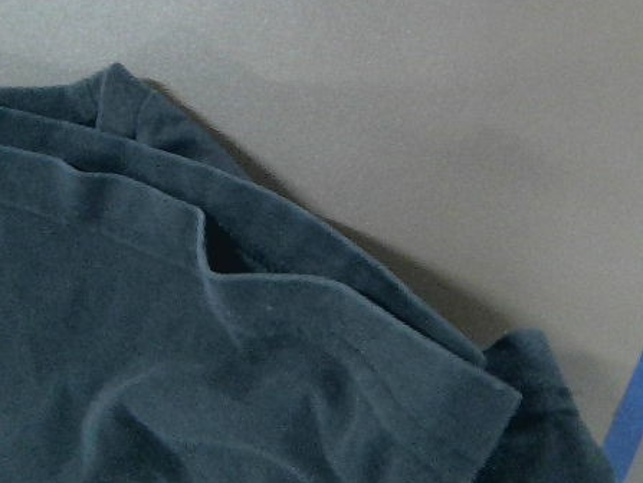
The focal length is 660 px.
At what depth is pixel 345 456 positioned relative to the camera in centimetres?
19.7

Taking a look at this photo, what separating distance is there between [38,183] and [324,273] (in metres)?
0.105

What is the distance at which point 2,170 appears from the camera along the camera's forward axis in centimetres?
23.3

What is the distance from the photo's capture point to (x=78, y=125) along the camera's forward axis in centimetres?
22.7

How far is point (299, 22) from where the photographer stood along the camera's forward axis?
0.215m

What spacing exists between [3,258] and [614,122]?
0.212m

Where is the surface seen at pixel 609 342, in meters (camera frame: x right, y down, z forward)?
(0.090, 0.032, 0.210)

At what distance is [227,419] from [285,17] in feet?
0.428

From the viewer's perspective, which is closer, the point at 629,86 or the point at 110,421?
the point at 629,86

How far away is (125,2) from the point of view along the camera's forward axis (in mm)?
226

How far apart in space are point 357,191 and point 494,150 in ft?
0.151

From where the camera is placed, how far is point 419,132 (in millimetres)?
212

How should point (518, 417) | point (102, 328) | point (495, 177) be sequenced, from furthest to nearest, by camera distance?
point (102, 328)
point (495, 177)
point (518, 417)

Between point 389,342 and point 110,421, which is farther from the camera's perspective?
point 110,421

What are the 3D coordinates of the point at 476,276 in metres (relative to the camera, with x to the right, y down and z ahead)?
(0.050, 0.011, 0.215)

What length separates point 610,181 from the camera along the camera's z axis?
0.203 m

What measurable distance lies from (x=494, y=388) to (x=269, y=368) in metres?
0.069

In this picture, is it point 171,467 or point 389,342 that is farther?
point 171,467

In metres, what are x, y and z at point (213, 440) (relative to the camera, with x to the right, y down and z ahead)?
(-0.034, 0.063, 0.215)

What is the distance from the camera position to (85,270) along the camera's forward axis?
9.18 inches

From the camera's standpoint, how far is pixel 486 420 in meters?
0.182

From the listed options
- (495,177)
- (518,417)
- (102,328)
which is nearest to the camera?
(518,417)

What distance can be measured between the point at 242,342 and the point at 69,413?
7.3 centimetres
